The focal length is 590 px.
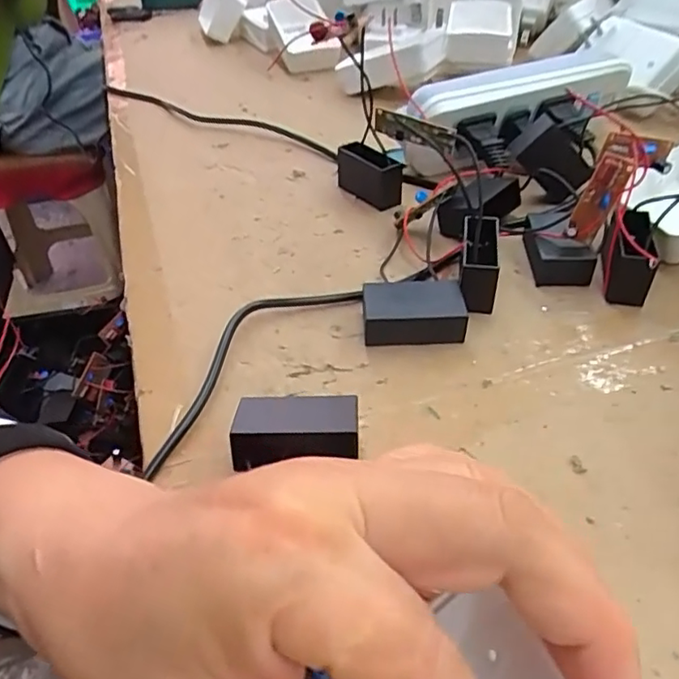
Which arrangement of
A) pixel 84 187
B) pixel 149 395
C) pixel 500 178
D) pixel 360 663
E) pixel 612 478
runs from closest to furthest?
pixel 360 663 → pixel 612 478 → pixel 149 395 → pixel 500 178 → pixel 84 187

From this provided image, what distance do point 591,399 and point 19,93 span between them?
1262mm

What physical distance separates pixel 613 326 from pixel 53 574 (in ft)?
0.862

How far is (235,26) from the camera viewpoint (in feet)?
2.246

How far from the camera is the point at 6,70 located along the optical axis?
1.091 m

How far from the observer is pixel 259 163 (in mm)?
452

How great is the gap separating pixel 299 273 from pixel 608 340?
165mm

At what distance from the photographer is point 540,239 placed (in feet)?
1.083

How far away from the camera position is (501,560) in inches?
4.58

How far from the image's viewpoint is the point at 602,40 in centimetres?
51.2

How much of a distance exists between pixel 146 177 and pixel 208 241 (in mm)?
116

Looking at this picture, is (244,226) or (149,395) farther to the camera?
(244,226)

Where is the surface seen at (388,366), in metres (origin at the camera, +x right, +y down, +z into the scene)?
(0.023, 0.013, 0.282)

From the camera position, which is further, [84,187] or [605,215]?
[84,187]

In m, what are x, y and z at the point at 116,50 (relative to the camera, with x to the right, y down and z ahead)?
(-0.254, -0.328, 0.680)

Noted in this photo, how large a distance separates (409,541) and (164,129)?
487mm

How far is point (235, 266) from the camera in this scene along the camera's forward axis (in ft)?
1.139

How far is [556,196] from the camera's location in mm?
400

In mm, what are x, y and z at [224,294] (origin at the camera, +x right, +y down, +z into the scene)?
(-63, -24, 323)

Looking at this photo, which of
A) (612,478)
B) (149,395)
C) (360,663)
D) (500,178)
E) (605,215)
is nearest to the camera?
(360,663)

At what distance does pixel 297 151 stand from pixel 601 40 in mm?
279

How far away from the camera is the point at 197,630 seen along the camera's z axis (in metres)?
0.105
